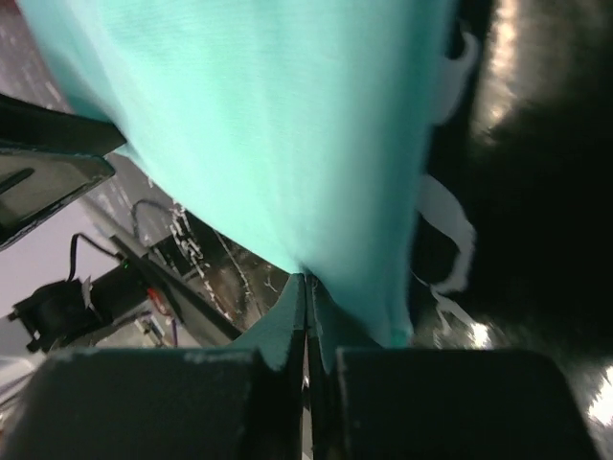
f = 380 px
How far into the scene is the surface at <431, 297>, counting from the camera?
The surface at <431, 297> sits 107mm from the camera.
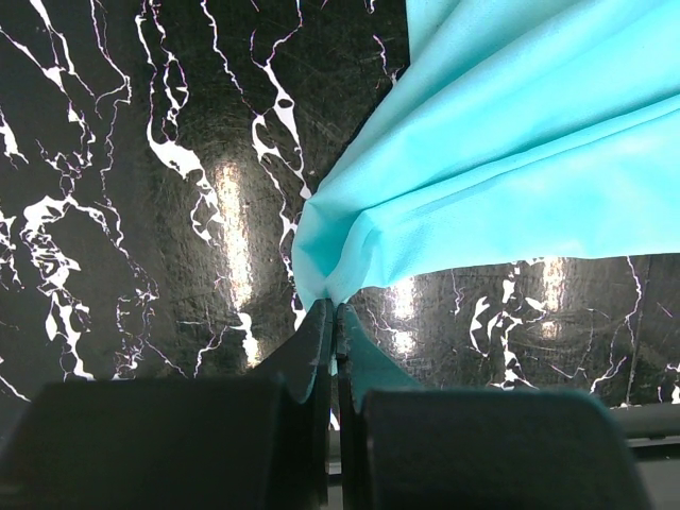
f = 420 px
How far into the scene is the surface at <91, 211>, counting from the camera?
The surface at <91, 211> sits 224mm from the camera.
